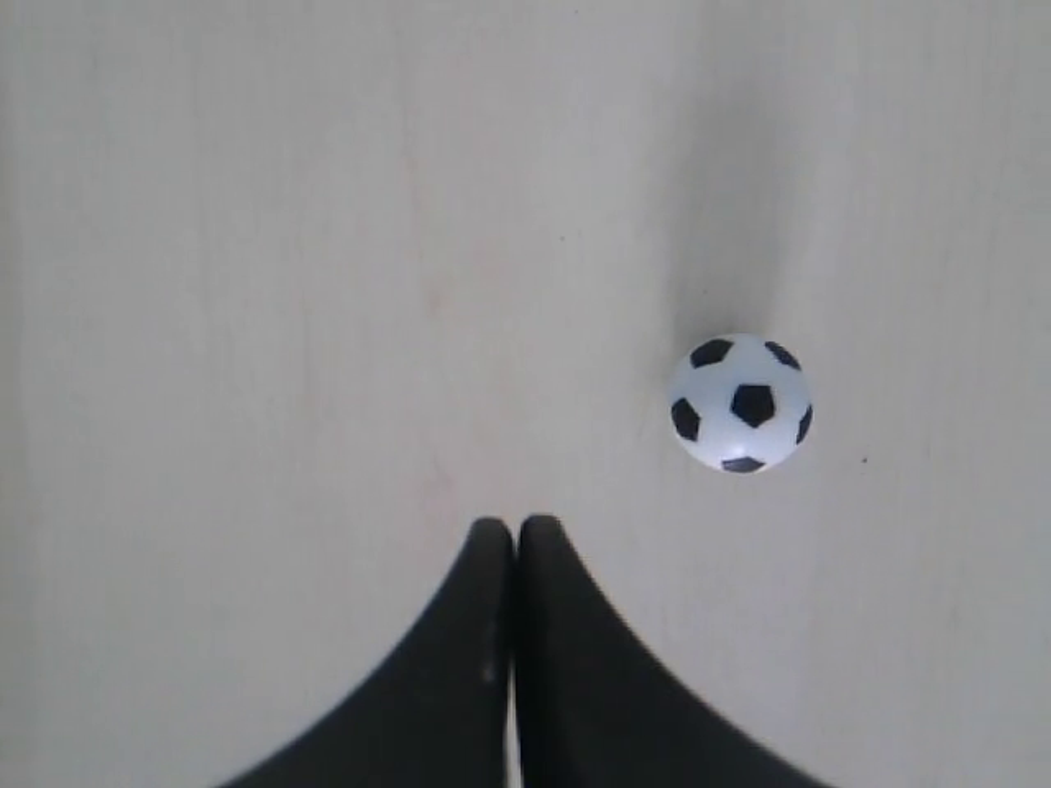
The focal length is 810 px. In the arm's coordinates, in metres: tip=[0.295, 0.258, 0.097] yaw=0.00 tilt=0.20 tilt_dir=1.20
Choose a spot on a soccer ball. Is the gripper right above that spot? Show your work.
Soccer ball: pixel (743, 411)
Where the gripper would land: (487, 412)
Offset right in the image ~ 0.058 m
Offset up in the image ~ 0.009 m
Image right, in the arm's axes = (cos(yaw), sin(yaw)) = (cos(0.00), sin(0.00)) = (1.000, 0.000)
Image up, in the arm's axes = (-sin(yaw), cos(yaw)) = (0.000, 1.000)
Move = offset right * image right + offset up * image up = 0.058 * (1.000, 0.000) + 0.009 * (0.000, 1.000) = (0.058, 0.009) m
Goal = tip + move = (0.295, 0.258) + (0.058, 0.009) = (0.353, 0.267) m
Distance to move = sqrt(0.058**2 + 0.009**2) = 0.059 m
Lined up (within 0.02 m)? 0.059 >= 0.02, so no
